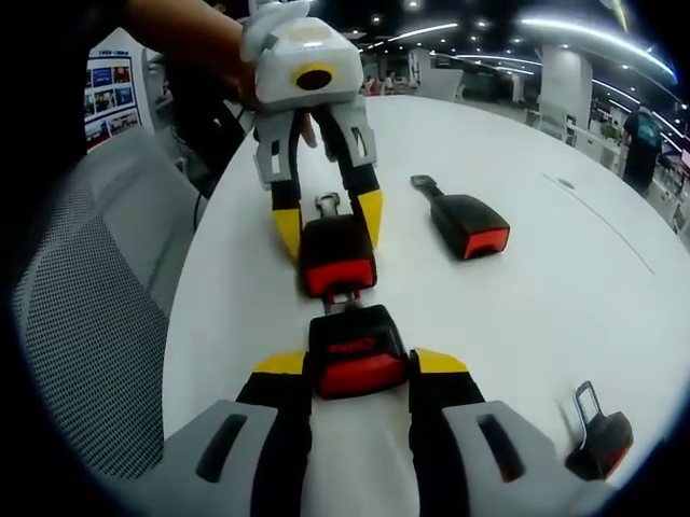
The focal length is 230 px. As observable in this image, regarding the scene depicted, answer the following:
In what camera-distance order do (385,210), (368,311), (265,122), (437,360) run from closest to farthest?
(437,360)
(368,311)
(265,122)
(385,210)

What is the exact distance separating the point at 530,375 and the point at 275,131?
0.886 ft

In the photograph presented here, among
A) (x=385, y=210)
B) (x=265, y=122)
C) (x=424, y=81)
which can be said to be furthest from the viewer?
(x=424, y=81)

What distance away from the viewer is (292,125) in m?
0.167

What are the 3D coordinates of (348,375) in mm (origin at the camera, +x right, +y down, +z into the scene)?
(-2, 61, 105)

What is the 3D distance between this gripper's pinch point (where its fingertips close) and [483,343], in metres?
0.087

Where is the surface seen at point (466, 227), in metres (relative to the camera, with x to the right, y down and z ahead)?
(0.096, -0.024, 0.176)

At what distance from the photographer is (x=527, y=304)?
0.477 feet

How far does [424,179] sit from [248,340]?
291mm

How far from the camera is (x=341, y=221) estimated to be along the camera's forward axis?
20.2 cm

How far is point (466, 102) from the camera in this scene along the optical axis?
3493 millimetres

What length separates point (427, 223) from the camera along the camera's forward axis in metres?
0.235

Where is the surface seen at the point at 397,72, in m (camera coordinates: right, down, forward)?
(1.155, -4.725, 4.404)

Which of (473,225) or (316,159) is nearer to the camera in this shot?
(473,225)

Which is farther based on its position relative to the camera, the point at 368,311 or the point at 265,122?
the point at 265,122

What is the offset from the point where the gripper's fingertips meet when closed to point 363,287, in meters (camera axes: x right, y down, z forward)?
(0.005, -0.038, 0.047)

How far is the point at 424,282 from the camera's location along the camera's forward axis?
17.9cm

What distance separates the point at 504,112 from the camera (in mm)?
3069

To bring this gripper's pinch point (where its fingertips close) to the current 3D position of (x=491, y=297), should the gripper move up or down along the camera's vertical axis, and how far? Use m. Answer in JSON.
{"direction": "up", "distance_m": 0.028}

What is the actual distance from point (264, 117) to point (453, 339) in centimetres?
22.5

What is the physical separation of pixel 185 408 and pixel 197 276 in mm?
149

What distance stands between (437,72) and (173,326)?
2.031 metres

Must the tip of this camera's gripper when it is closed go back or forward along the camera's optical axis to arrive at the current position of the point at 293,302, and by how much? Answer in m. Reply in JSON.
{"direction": "forward", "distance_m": 0.053}

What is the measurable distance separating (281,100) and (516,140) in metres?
0.711

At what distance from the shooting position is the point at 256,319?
0.552 feet

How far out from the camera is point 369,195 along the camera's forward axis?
0.622 feet

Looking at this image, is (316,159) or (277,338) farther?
(316,159)
